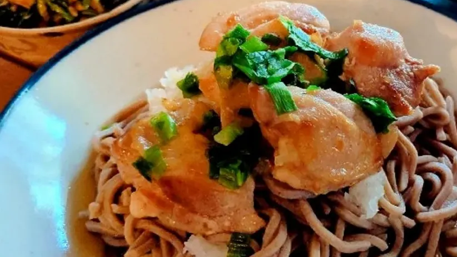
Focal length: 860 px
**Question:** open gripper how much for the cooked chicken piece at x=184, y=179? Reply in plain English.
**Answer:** Maybe 2.1 inches.

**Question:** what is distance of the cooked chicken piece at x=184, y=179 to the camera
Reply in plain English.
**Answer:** The camera is 14.4 inches from the cooked chicken piece at x=184, y=179.

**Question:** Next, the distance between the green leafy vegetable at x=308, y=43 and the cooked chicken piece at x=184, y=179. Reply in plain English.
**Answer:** 3.3 inches

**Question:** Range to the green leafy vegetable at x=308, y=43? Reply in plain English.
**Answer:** About 15.3 inches.

